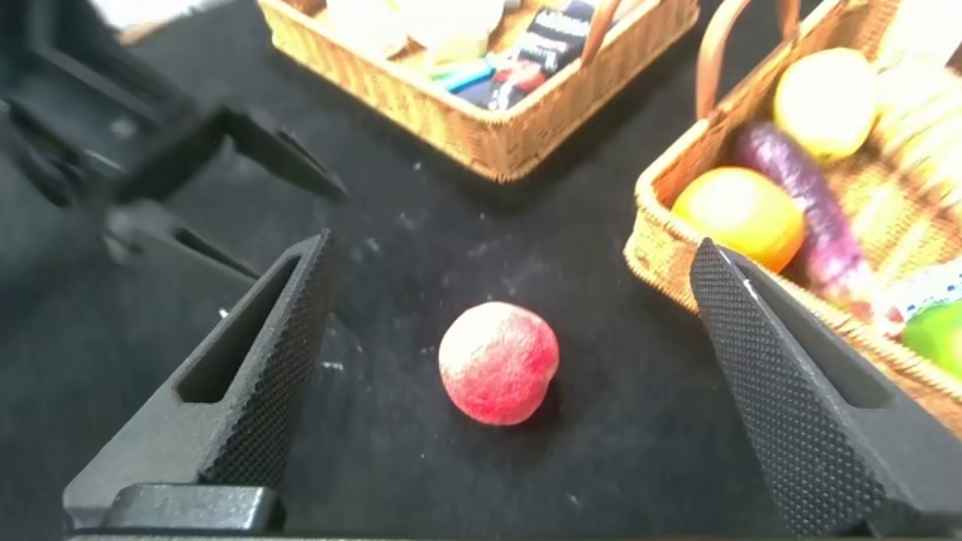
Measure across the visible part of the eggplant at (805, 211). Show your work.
Physical size ≈ 15.4 cm
Opposite edges: (753, 123), (871, 324)
Size in pixels = √((871 − 753)² + (324 − 123)²) = 233 px
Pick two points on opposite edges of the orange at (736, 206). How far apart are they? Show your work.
Physical size ≈ 6.9 cm
Opposite edges: (692, 183), (802, 241)
Size in pixels = √((802 − 692)² + (241 − 183)²) = 124 px
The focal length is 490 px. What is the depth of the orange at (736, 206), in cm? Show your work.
Depth = focal length × physical size ÷ size in pixels = 490 × 6.9 ÷ 124 = 27.3 cm
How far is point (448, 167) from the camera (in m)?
0.43
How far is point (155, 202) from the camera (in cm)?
22.9
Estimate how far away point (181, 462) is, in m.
0.07
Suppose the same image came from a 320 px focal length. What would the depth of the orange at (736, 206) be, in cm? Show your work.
Depth = focal length × physical size ÷ size in pixels = 320 × 6.9 ÷ 124 = 17.8 cm
